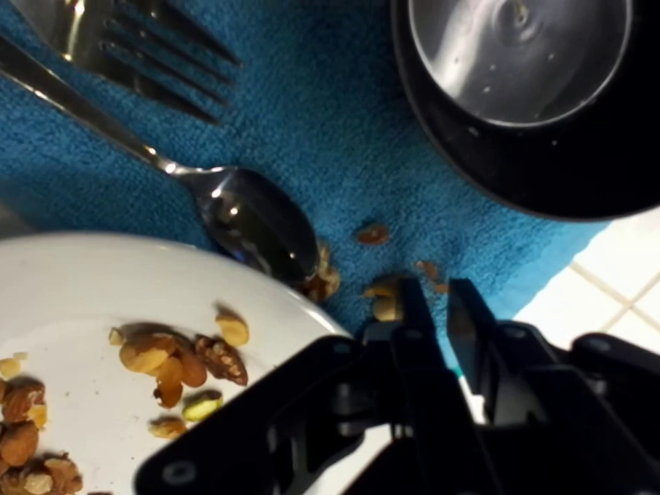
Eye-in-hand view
Prompt: When you look at this picture and think about how far things are from the camera, which would you say is nearer, the spot at 125,451 or the towel @ 328,151?
Response: The towel @ 328,151.

Prompt: When you look at this picture and think about how far things are from the camera, which would you say is nearer, the spot at 96,62 or the spot at 30,318?
Response: The spot at 96,62.

Prompt: When you look at this picture and think about how far things are from the camera, which would you say is nearer, the spot at 167,19 or the spot at 624,354?
Response: The spot at 624,354.

Prompt: How far is the spot at 624,354 to the towel @ 328,151?
Response: 102 millimeters.

